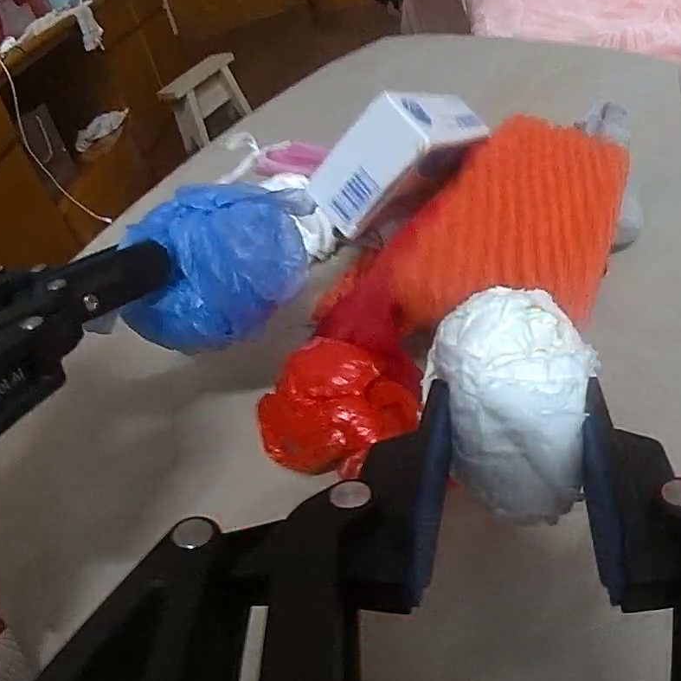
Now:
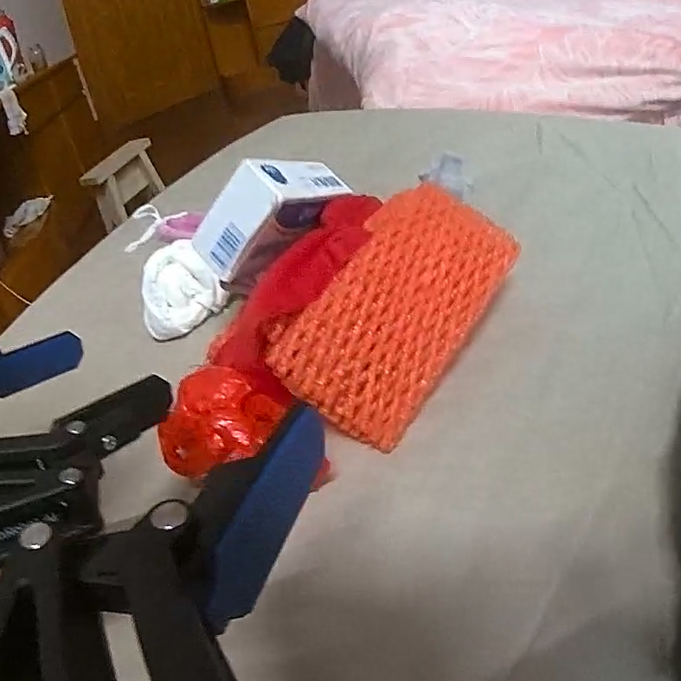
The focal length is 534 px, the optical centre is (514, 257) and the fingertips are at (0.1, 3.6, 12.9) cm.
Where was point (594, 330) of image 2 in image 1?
out of view
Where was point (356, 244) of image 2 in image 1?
[505, 199]
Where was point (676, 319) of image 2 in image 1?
out of view
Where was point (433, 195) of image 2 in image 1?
[592, 148]
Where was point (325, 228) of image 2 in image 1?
[467, 178]
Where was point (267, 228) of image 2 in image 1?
[408, 177]
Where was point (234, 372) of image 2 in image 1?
[357, 349]
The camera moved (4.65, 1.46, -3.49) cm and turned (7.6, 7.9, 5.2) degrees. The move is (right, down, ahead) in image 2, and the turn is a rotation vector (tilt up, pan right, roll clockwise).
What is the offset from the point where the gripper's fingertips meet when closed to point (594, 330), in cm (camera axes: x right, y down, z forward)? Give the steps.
Match in image 1: out of view, so can't triangulate
Depth ≈ 26.9 cm
Right of the camera = (x - centre x) · depth / focal length = (594 - 514) · 26.9 / 534 = 4.0 cm
Down from the camera = (y - centre y) · depth / focal length = (330 - 257) · 26.9 / 534 = 3.7 cm
Offset = (right, down, depth) - fingertips = (4.0, 3.7, 26.9) - (0.1, 3.6, 12.9) = (3.9, 0.1, 14.0) cm
Would the fingertips close on that exact spot? no
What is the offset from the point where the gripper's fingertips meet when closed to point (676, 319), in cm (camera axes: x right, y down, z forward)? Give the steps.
Match in image 1: out of view, so can't triangulate
Depth ≈ 26.7 cm
Right of the camera ≈ 8.4 cm
Down from the camera ≈ 3.2 cm
Offset = (right, down, depth) - fingertips = (8.4, 3.2, 26.7) - (0.1, 3.6, 12.9) = (8.3, -0.4, 13.8) cm
Would the fingertips close on that exact spot? no
